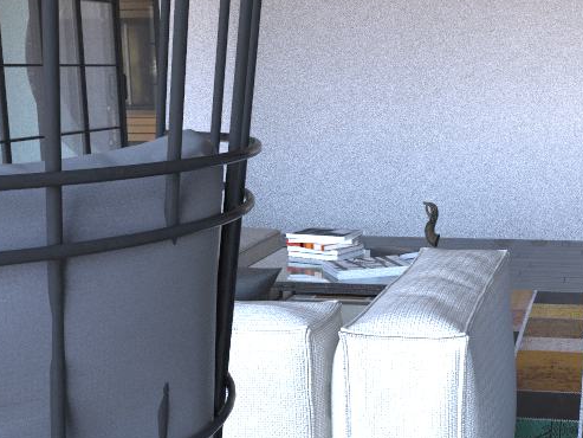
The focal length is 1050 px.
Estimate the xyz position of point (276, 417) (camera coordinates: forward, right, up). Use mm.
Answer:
(2168, -32, -411)

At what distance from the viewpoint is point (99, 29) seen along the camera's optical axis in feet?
21.3

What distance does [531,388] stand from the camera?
374 cm

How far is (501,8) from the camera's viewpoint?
696 cm

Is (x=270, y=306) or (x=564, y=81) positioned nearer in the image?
(x=270, y=306)

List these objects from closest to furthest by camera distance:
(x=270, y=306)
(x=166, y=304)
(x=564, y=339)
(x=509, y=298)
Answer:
(x=166, y=304)
(x=270, y=306)
(x=509, y=298)
(x=564, y=339)

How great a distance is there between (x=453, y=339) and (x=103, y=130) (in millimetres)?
4768

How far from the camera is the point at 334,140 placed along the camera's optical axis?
7419 millimetres

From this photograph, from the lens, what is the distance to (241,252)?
4957mm

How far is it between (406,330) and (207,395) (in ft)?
3.61

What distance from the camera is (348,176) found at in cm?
742

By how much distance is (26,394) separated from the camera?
865mm

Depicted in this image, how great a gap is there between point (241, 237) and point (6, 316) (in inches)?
170

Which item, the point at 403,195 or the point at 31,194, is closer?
the point at 31,194

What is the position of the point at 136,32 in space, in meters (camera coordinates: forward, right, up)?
(7.75, -1.09, 1.32)

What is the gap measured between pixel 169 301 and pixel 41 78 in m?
5.12

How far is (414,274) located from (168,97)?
17.4 feet

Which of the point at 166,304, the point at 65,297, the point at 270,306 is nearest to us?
the point at 65,297

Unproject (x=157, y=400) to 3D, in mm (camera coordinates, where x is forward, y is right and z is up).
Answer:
(959, -121, -165)

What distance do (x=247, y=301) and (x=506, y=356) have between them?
670mm

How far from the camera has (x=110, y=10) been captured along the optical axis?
6.61 metres

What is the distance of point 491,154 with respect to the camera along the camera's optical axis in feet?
23.3

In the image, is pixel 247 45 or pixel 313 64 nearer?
pixel 247 45
